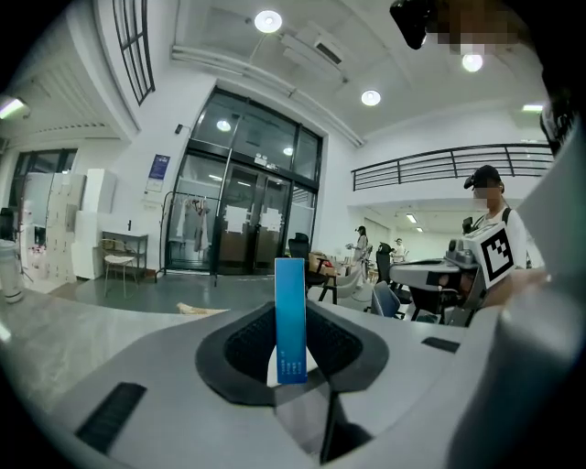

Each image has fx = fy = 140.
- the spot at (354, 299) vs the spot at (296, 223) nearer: The spot at (354, 299).
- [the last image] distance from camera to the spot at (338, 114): 3.54 meters.
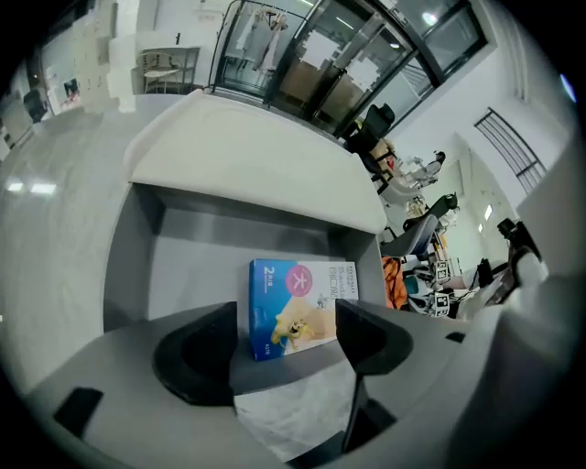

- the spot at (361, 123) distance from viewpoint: 2.17 meters.
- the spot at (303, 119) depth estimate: 2.21 meters.
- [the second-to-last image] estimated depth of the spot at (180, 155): 1.93 meters.
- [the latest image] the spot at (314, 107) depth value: 2.00 meters.
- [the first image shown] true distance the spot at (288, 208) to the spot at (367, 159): 3.30 meters.
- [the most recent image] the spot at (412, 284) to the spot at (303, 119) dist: 3.36 meters.
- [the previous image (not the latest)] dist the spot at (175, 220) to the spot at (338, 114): 5.44 meters.
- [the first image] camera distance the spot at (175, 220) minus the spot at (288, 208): -1.29 meters.
